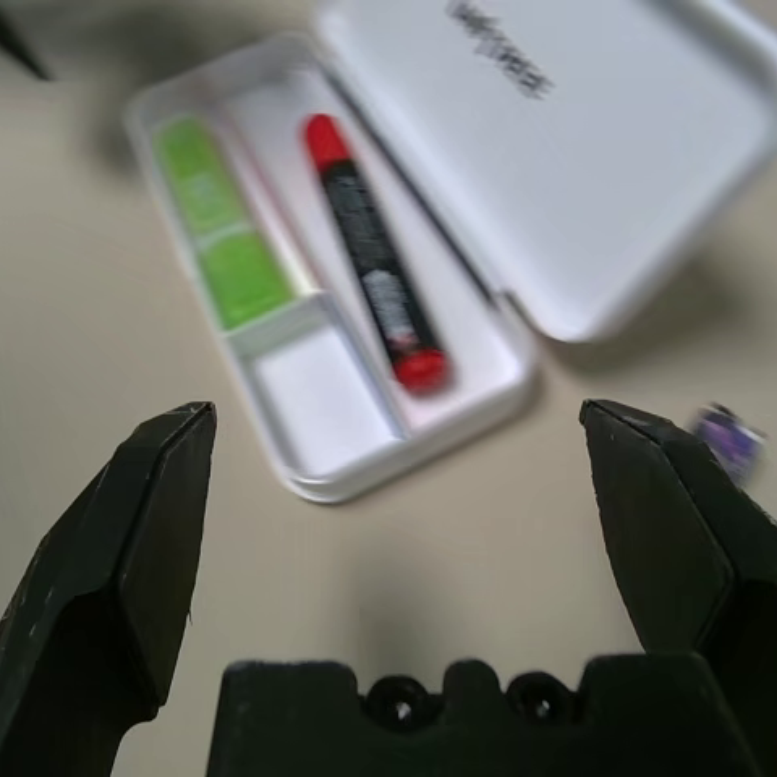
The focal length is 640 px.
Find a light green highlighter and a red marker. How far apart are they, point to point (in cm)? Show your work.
Light green highlighter: pixel (250, 287), depth ≈ 21.3 cm
Red marker: pixel (411, 343), depth ≈ 19.3 cm
Difference across the image ≈ 5.6 cm
Depth difference = 21.3 − 19.3 = 2.0 cm
Straight-line distance = √(difference across the image² + depth difference²) = √(5.6² + 2.0²) = 5.9 cm
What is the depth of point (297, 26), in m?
0.295
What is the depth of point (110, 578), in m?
0.075
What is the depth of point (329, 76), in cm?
26.6
